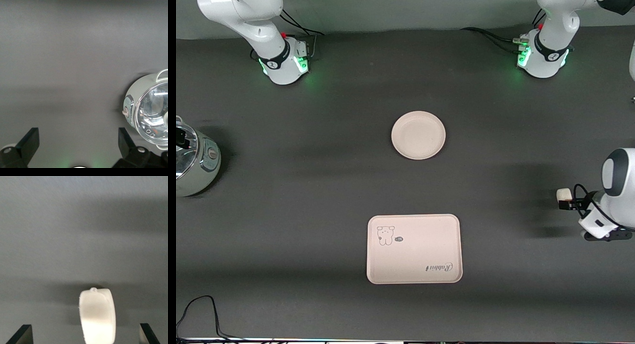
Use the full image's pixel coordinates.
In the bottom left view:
How far is the little white bun seen at (97, 317) in front of your fingers, counting only the gripper's forward direction?
A. 147 mm
B. 303 mm
C. 71 mm
D. 34 mm
=> D. 34 mm
How far do I need to slide sideways to line up with the little white bun seen at (97, 317)?
=> Right 9 mm
Gripper frame: the little white bun seen at (97, 317)'s up/down offset from the tool axis?
=> Up 4 mm
